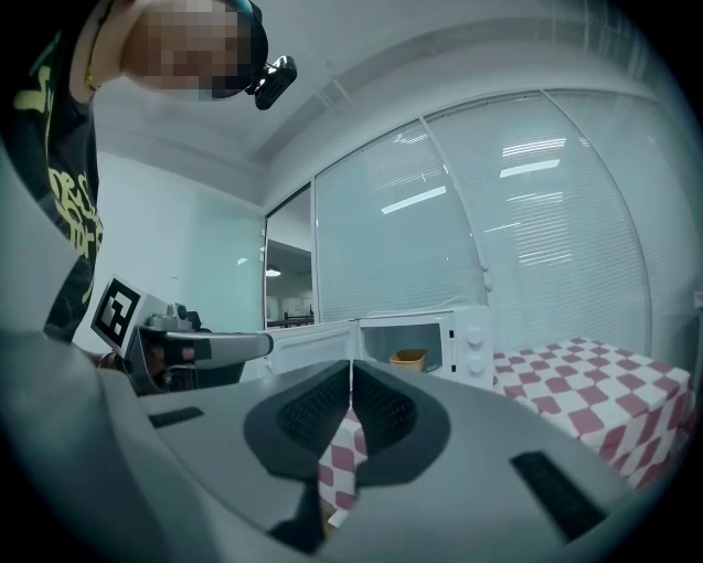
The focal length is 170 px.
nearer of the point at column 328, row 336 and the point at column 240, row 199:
The point at column 328, row 336.
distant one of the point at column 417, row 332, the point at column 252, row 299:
The point at column 252, row 299.
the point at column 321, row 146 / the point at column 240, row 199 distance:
111.5 centimeters.
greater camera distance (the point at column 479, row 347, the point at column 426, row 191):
The point at column 426, row 191.
